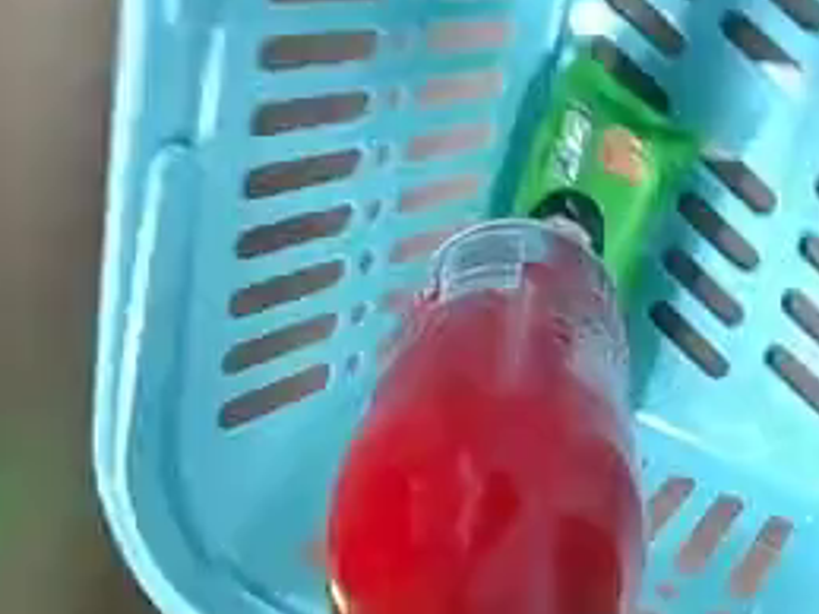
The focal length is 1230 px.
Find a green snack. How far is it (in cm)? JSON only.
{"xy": [608, 159], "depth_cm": 42.1}
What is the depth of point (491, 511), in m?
0.165
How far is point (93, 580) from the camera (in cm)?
66.4
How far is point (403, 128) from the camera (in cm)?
40.0
